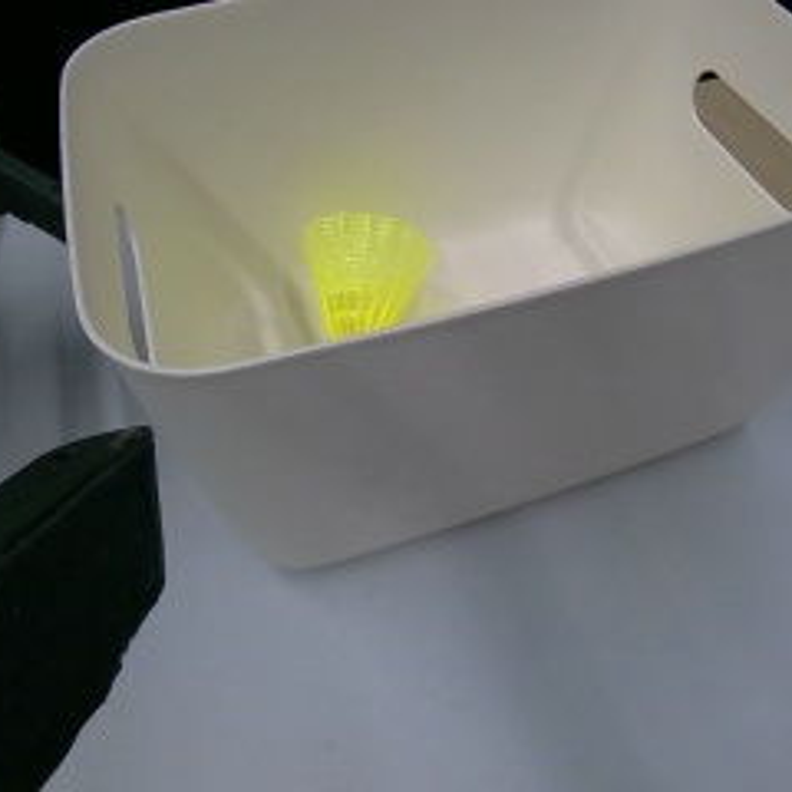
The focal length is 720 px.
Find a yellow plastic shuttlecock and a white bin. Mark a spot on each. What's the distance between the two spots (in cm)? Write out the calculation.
Yellow plastic shuttlecock: at (367, 252), depth: about 35.4 cm
White bin: at (519, 123), depth: about 36.3 cm
Offset in the image plane: about 10.2 cm
Depth offset = 36.3 - 35.4 = 0.9 cm
Distance = sqrt(offset in the image plane^2 + depth offset^2) = sqrt(10.2^2 + 0.9^2) = 10.2 cm
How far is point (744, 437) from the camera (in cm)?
33.1
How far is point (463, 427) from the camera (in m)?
0.23
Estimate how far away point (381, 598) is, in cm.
29.0
